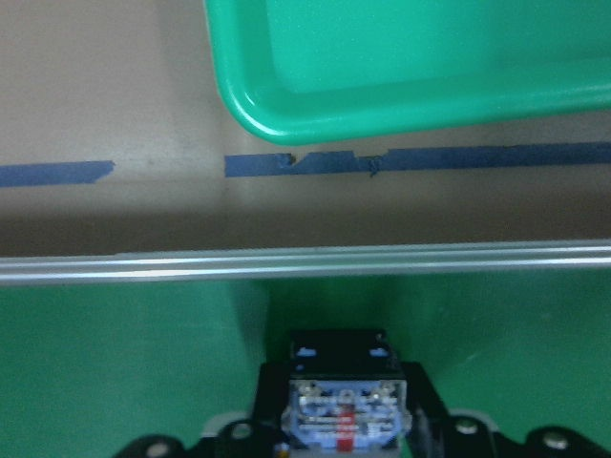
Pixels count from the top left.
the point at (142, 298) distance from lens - 14 cm
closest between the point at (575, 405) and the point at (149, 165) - The point at (575, 405)
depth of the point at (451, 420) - 11 cm
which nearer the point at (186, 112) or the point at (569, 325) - The point at (569, 325)
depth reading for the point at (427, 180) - 21 cm
